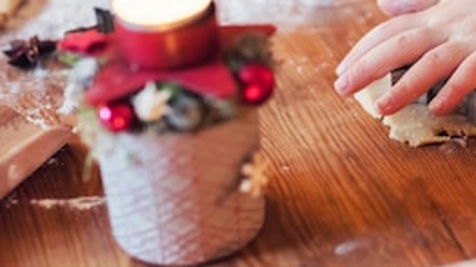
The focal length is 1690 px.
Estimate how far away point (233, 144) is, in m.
0.654
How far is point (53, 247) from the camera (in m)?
0.699
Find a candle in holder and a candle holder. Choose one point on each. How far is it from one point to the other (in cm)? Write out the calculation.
Candle in holder: pixel (166, 22), depth: about 63.3 cm
Candle holder: pixel (175, 120), depth: about 63.4 cm
Difference in the image plane: about 3.7 cm
Depth difference = 63.4 - 63.3 = 0.1 cm
Distance = sqrt(difference in the image plane^2 + depth difference^2) = sqrt(3.7^2 + 0.1^2) = 3.7 cm
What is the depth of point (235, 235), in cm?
68.4
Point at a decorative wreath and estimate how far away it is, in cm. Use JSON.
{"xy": [166, 88], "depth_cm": 63.4}
